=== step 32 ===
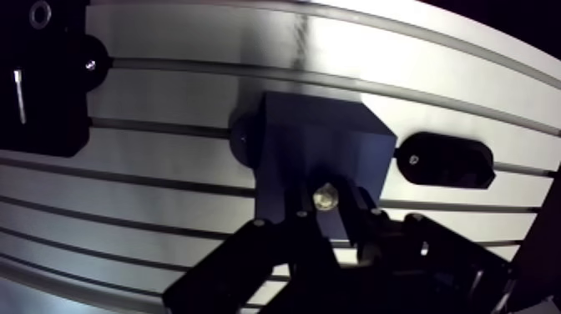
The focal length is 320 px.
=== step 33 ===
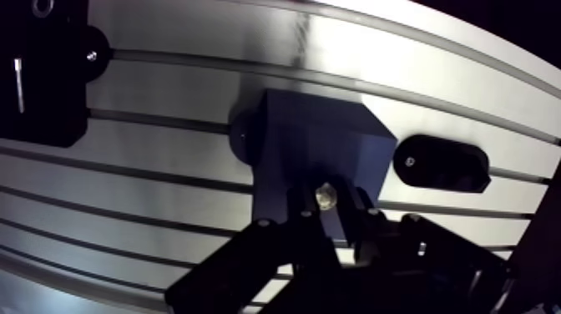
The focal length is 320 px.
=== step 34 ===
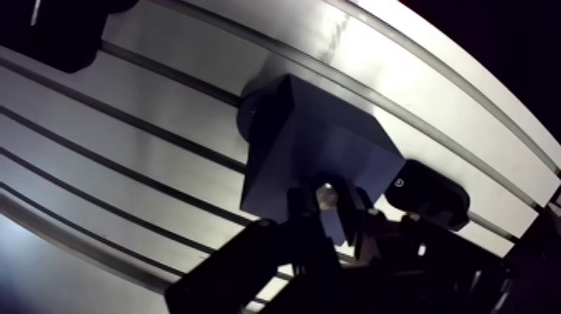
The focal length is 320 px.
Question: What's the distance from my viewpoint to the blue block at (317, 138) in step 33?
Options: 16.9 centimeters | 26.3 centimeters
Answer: 16.9 centimeters

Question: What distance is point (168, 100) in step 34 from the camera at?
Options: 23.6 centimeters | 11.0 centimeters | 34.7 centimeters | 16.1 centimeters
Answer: 23.6 centimeters

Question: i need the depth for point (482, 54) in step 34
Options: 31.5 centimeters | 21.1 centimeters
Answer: 21.1 centimeters

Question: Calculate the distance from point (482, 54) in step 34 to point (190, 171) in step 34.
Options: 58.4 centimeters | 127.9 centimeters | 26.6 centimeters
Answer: 26.6 centimeters

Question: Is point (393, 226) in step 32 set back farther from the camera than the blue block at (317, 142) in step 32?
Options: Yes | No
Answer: No

